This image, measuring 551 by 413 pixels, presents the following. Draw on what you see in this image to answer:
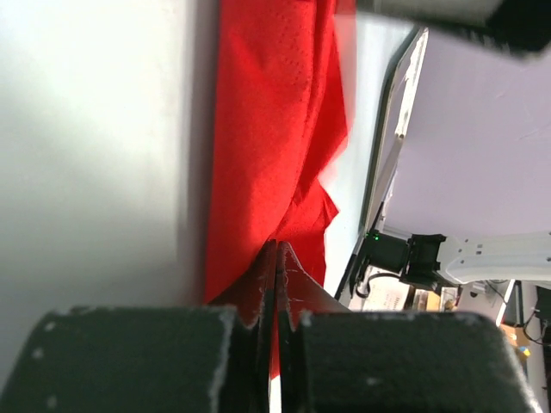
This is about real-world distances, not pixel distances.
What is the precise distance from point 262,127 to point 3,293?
0.08 meters

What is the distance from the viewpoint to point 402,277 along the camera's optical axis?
57.2cm

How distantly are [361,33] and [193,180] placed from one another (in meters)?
0.19

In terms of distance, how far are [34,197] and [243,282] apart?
0.05 meters

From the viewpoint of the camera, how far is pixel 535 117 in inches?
25.24

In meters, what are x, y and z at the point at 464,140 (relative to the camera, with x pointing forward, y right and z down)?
(0.727, 0.405, -0.149)

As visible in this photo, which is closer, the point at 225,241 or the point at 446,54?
the point at 225,241

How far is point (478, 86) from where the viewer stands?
65.0 cm

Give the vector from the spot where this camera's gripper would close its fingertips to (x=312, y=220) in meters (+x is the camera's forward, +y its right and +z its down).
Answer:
(0.032, 0.020, -0.012)

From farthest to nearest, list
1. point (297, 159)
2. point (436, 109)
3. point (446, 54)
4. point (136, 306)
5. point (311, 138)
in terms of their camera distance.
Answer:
point (436, 109) > point (446, 54) > point (311, 138) > point (297, 159) > point (136, 306)

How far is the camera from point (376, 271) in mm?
604

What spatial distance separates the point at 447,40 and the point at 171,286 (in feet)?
2.31

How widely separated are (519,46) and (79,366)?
163mm

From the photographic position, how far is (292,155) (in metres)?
0.12

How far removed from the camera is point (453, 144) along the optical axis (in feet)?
2.44

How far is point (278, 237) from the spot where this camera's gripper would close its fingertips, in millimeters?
7

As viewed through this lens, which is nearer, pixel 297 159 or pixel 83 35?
pixel 83 35

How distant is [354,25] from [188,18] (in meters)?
0.16

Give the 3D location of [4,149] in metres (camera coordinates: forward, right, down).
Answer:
(0.060, -0.049, -0.011)

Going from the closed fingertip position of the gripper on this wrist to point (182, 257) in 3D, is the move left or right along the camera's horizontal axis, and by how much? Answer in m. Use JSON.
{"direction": "left", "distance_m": 0.032}

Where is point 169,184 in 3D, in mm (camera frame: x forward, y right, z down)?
(101, -33, -7)

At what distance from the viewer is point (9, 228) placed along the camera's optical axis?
0.06m

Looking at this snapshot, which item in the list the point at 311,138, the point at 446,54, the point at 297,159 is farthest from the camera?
the point at 446,54

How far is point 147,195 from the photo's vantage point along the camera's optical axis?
0.311 ft

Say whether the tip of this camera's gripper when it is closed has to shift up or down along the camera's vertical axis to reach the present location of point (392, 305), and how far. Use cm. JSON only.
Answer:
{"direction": "down", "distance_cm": 25.6}

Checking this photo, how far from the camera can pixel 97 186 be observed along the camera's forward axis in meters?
0.08

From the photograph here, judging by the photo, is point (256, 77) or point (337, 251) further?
point (337, 251)
